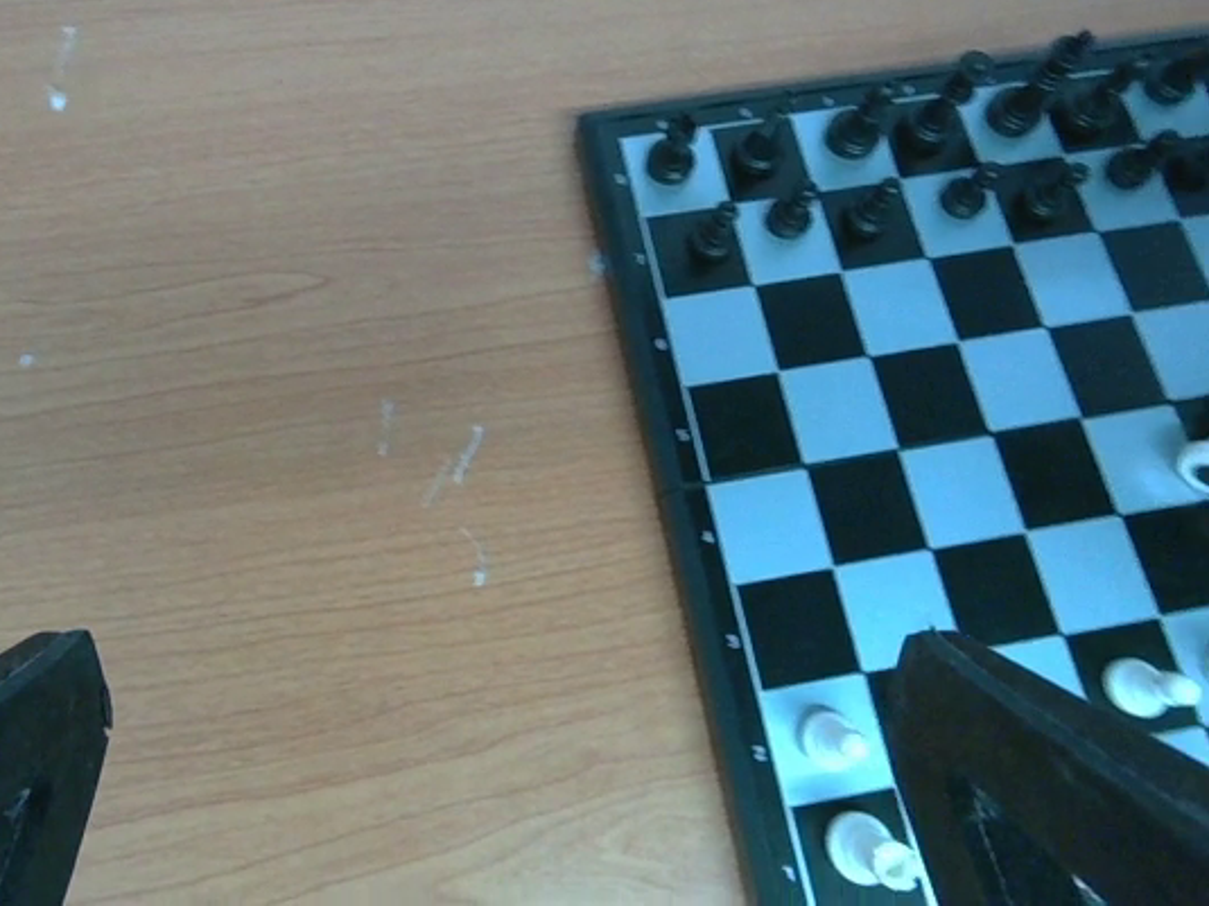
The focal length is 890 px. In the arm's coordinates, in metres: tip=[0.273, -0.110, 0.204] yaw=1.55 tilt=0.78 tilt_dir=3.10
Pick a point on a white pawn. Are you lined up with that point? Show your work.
White pawn: pixel (1140, 690)
Spot straight below the gripper: (485, 687)
Gap right in the picture ≈ 0.191 m
Gap up in the picture ≈ -0.001 m
Picture right, in the arm's axes = (cos(yaw), sin(yaw)) = (cos(1.55), sin(1.55)) = (0.021, 1.000)
Picture up, in the arm's axes = (-sin(yaw), cos(yaw)) = (-1.000, 0.021)
Move = gap right × picture right + gap up × picture up = 0.191 × (0.021, 1.000) + (-0.001) × (-1.000, 0.021) = (0.005, 0.191) m
Goal = tip + move = (0.273, -0.110) + (0.005, 0.191) = (0.278, 0.081) m
Length of the move = √(0.005² + 0.191²) = 0.191 m
Lined up (within 0.02 m)? 0.191 ≥ 0.02, so no
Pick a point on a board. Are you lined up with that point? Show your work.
Board: pixel (923, 425)
Spot straight below the gripper: (485, 687)
Gap right in the picture ≈ 0.142 m
Gap up in the picture ≈ 0.080 m
Picture right, in the arm's axes = (cos(yaw), sin(yaw)) = (cos(1.55), sin(1.55)) = (0.021, 1.000)
Picture up, in the arm's axes = (-sin(yaw), cos(yaw)) = (-1.000, 0.021)
Move = gap right × picture right + gap up × picture up = 0.142 × (0.021, 1.000) + 0.080 × (-1.000, 0.021) = (-0.077, 0.144) m
Goal = tip + move = (0.273, -0.110) + (-0.077, 0.144) = (0.196, 0.034) m
Length of the move = √((-0.077)² + 0.144²) = 0.163 m
Lined up (within 0.02 m)? 0.163 ≥ 0.02, so no
